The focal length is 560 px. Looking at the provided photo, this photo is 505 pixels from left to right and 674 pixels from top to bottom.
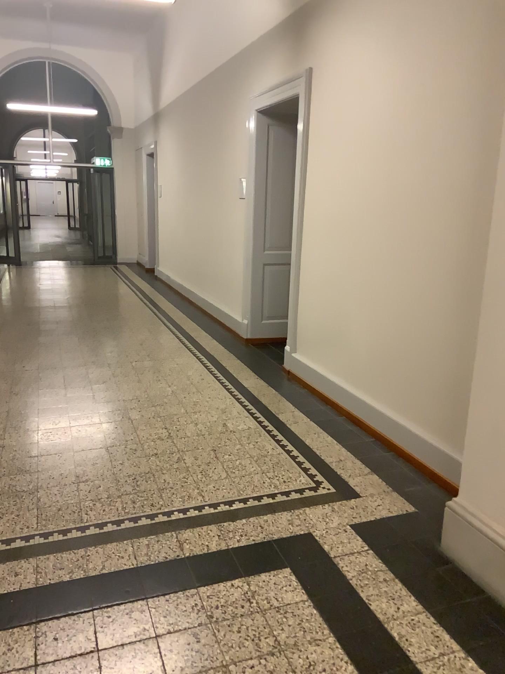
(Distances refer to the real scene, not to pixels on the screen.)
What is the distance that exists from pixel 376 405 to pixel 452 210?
55.9 inches

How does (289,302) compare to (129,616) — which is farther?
(289,302)

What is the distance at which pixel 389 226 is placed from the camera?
11.5 feet

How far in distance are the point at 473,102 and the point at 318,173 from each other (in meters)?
1.68

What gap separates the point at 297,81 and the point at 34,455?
3.44 m

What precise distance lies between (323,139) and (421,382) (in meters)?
2.03

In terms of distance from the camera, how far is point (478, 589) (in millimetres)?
2262

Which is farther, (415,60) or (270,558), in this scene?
(415,60)

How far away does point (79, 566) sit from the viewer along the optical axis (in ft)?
7.59

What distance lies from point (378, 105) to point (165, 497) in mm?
2684

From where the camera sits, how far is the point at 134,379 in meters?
4.63

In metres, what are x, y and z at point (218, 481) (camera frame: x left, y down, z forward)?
(0.18, 0.83, 3.05)

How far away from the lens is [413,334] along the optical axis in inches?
131

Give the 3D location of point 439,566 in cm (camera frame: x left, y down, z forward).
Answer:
(-80, 101, 239)

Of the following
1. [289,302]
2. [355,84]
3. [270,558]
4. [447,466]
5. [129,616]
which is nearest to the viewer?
[129,616]

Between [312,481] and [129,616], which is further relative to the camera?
[312,481]

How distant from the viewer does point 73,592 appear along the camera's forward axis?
217 cm

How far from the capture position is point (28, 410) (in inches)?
154

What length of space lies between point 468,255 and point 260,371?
8.04ft

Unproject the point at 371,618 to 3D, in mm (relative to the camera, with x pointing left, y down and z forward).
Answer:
(-444, 1074, 2076)

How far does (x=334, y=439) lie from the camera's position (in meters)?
3.62

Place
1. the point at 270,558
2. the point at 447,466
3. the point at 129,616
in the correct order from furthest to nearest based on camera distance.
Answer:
the point at 447,466, the point at 270,558, the point at 129,616

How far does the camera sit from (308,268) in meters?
4.59
